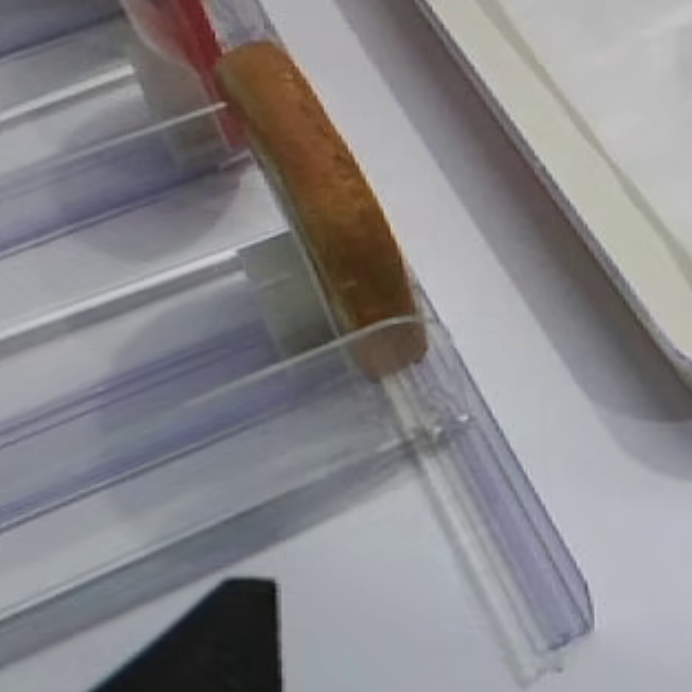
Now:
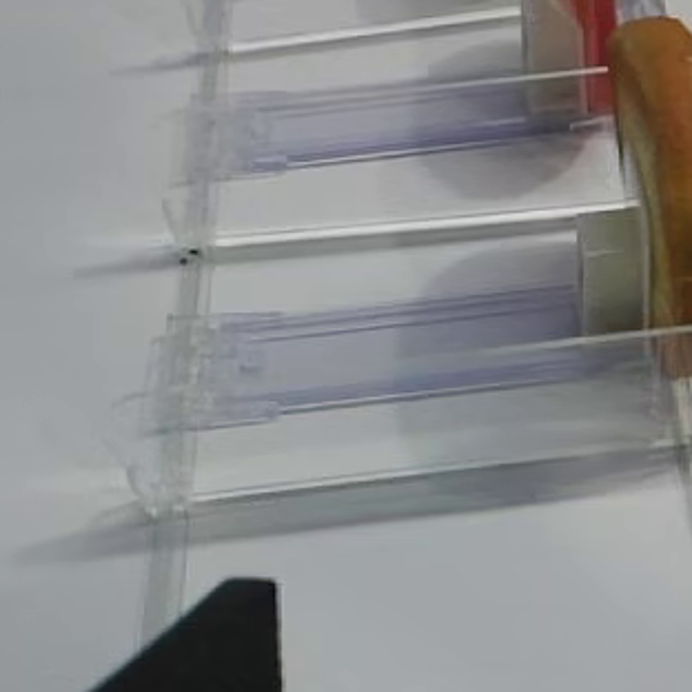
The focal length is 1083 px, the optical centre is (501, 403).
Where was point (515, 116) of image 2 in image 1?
[162, 170]
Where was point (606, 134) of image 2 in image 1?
[255, 165]
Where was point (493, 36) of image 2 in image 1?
[115, 98]
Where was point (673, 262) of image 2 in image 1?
[327, 271]
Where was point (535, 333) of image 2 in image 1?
[236, 377]
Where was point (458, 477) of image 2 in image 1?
[194, 542]
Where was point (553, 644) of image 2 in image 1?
[330, 673]
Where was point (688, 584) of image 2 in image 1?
[445, 571]
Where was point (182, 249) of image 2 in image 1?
out of view
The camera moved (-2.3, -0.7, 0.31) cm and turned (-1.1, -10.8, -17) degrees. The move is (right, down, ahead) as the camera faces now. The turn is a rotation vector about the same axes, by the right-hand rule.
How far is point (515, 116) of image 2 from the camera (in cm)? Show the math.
In image 1: (162, 170)
Lens distortion: small
Corrected for the turn = (162, 170) rotated by (1.1, 10.8, 17) degrees = (454, 100)
Shift in x = 454 - 515 = -61 px
Pixels from centre = 454 - 501 = -47 px
Depth = (focal length × move right - pixels from centre × move ahead) / shift = (1083 × (-2.3) - (-47) × 0.31) / (-61) = (-2490.9 - (-14.57)) / (-61) = -2476.33 / (-61) = 40.6 cm
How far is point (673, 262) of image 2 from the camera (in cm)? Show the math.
In image 1: (327, 271)
Lens distortion: small
Corrected for the turn = (327, 271) rotated by (1.1, 10.8, 17) degrees = (578, 236)
Shift in x = 578 - 673 = -95 px
Pixels from centre = 578 - 501 = 77 px
Depth = (focal length × move right - pixels from centre × move ahead) / shift = (1083 × (-2.3) - 77 × 0.31) / (-95) = (-2490.9 - 23.87) / (-95) = -2514.77 / (-95) = 26.5 cm
